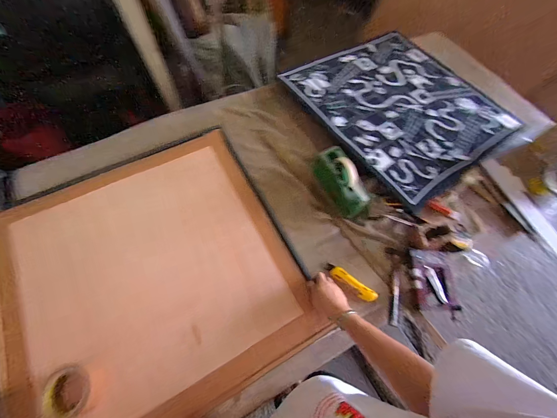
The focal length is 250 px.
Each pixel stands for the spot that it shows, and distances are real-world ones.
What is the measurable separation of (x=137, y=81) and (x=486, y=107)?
1406mm

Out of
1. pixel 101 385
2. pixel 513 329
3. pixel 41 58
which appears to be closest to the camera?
pixel 101 385

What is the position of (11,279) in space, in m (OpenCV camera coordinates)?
(-0.679, 0.180, 0.640)

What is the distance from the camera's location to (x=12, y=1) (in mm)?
665

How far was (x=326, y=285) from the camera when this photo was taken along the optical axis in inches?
24.01

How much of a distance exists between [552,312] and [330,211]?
172.2cm

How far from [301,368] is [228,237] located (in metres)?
0.386

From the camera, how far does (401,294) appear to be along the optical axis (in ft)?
2.231

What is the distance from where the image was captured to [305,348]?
0.629 metres

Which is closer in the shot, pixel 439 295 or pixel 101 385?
pixel 101 385

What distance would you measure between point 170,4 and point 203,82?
1.184 ft

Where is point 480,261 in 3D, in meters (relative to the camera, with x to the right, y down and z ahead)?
(0.588, 0.152, 0.731)

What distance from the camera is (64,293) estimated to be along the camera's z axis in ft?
2.133

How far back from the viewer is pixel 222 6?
1.471 metres

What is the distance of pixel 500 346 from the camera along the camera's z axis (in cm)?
140.3

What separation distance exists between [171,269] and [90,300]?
20.7 centimetres

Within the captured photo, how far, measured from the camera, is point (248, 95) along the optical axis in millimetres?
949

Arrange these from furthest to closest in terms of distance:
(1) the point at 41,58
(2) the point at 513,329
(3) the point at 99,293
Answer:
(2) the point at 513,329
(1) the point at 41,58
(3) the point at 99,293

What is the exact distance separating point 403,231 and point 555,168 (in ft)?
1.707

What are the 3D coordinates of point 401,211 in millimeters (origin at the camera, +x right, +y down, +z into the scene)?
(366, 9, 749)

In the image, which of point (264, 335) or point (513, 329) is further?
point (513, 329)

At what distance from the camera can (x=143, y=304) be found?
68.3 cm
